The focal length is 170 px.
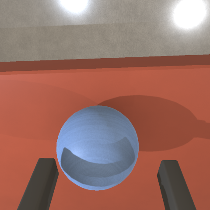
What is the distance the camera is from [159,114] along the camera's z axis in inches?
6.10

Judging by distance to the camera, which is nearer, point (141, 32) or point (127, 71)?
point (127, 71)

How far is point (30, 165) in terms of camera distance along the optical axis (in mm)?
204

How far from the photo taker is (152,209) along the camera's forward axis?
0.26 metres

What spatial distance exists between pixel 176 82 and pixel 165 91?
0.01 m

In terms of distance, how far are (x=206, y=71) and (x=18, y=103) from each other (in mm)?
162

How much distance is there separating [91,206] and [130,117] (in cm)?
18.0

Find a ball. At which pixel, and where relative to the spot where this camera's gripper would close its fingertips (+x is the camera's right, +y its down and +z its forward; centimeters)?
(97,148), offset (-0.6, -1.3, -0.3)

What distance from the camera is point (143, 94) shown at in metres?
0.14

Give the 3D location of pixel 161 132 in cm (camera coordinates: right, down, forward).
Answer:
(5.7, 2.8, 16.7)

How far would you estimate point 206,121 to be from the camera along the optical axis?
0.16m

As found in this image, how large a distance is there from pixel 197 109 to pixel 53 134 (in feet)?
0.47

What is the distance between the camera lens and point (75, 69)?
13.5 cm

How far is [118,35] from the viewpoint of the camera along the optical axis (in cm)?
88.8

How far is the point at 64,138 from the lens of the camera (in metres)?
0.11

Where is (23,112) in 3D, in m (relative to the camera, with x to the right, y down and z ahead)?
(-0.076, 0.007, 0.159)
